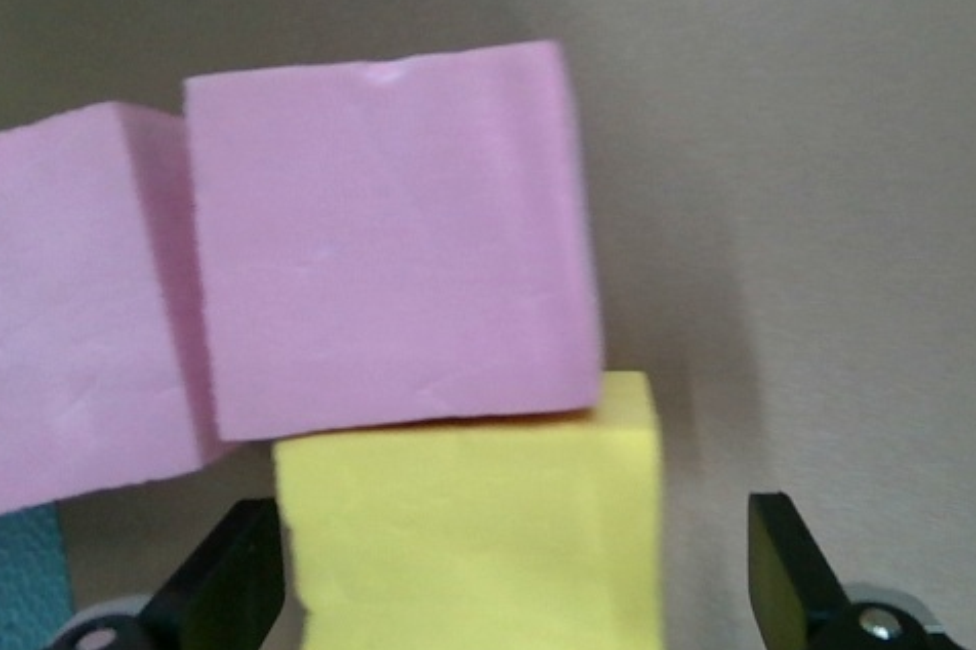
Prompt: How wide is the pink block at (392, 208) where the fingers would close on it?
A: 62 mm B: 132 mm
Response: A: 62 mm

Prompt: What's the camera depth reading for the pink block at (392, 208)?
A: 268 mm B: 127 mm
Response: B: 127 mm

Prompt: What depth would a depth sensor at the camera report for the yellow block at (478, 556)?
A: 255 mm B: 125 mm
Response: B: 125 mm

